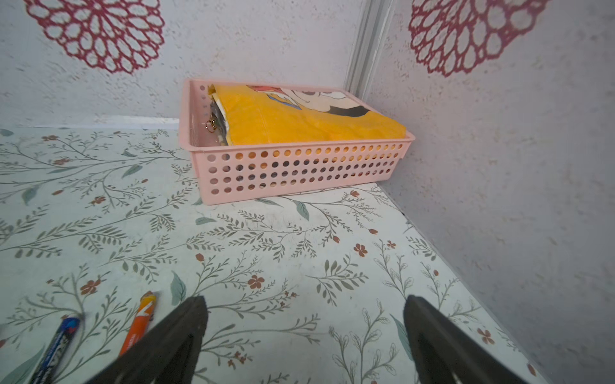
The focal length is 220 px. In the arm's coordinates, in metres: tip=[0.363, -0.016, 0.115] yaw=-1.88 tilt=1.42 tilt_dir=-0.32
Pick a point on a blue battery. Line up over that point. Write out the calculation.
Blue battery: pixel (57, 345)
Going straight down, the gripper lands: below the picture
Error right in the picture ~ -0.159 m
Error up in the picture ~ 0.010 m
Picture right, in the arm's axes = (cos(yaw), sin(yaw)) = (cos(-1.88), sin(-1.88)) = (-0.304, -0.953)
Picture up, in the arm's axes = (-sin(yaw), cos(yaw)) = (0.953, -0.304)
Move = error right * picture right + error up * picture up = -0.159 * (-0.304, -0.953) + 0.010 * (0.953, -0.304) = (0.058, 0.148) m
Target = tip + move = (0.363, -0.016) + (0.058, 0.148) = (0.421, 0.132) m
Length of the move = sqrt(0.058**2 + 0.148**2) = 0.159 m
Lined up to begin with (within 0.02 m)? 0.159 >= 0.02, so no
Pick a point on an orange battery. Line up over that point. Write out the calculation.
Orange battery: pixel (140, 324)
Going straight down, the gripper lands: below the picture
Error right in the picture ~ -0.116 m
Error up in the picture ~ 0.027 m
Picture right, in the arm's axes = (cos(yaw), sin(yaw)) = (cos(-1.88), sin(-1.88)) = (-0.304, -0.953)
Picture up, in the arm's axes = (-sin(yaw), cos(yaw)) = (0.953, -0.304)
Move = error right * picture right + error up * picture up = -0.116 * (-0.304, -0.953) + 0.027 * (0.953, -0.304) = (0.061, 0.102) m
Target = tip + move = (0.363, -0.016) + (0.061, 0.102) = (0.424, 0.086) m
Length of the move = sqrt(0.061**2 + 0.102**2) = 0.119 m
Lined up to begin with (within 0.02 m)? 0.119 >= 0.02, so no
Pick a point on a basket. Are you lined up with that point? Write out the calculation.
Basket: pixel (299, 169)
Going straight down, the gripper lands: below the picture
Error right in the picture ~ -0.003 m
Error up in the picture ~ 0.205 m
Picture right, in the arm's axes = (cos(yaw), sin(yaw)) = (cos(-1.88), sin(-1.88)) = (-0.304, -0.953)
Picture up, in the arm's axes = (-sin(yaw), cos(yaw)) = (0.953, -0.304)
Move = error right * picture right + error up * picture up = -0.003 * (-0.304, -0.953) + 0.205 * (0.953, -0.304) = (0.196, -0.059) m
Target = tip + move = (0.363, -0.016) + (0.196, -0.059) = (0.559, -0.075) m
Length of the move = sqrt(0.196**2 + (-0.059)**2) = 0.205 m
Lined up (within 0.02 m)? 0.205 >= 0.02, so no
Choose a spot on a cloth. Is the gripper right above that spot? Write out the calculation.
Cloth: pixel (299, 120)
Going straight down, the gripper lands: below the picture
Error right in the picture ~ -0.011 m
Error up in the picture ~ 0.240 m
Picture right, in the arm's axes = (cos(yaw), sin(yaw)) = (cos(-1.88), sin(-1.88)) = (-0.304, -0.953)
Picture up, in the arm's axes = (-sin(yaw), cos(yaw)) = (0.953, -0.304)
Move = error right * picture right + error up * picture up = -0.011 * (-0.304, -0.953) + 0.240 * (0.953, -0.304) = (0.232, -0.062) m
Target = tip + move = (0.363, -0.016) + (0.232, -0.062) = (0.595, -0.078) m
Length of the move = sqrt(0.232**2 + (-0.062)**2) = 0.240 m
Lined up (within 0.02 m)? 0.240 >= 0.02, so no
